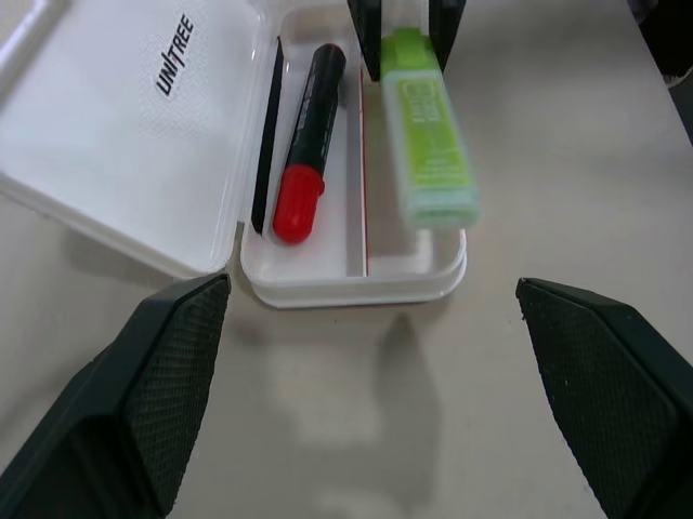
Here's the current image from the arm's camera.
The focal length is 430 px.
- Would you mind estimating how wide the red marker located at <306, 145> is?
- around 1.6 cm
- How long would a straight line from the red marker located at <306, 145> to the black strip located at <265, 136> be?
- around 2.6 cm
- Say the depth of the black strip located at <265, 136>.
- around 20.2 cm
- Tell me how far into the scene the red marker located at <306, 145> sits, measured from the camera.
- around 18.8 cm
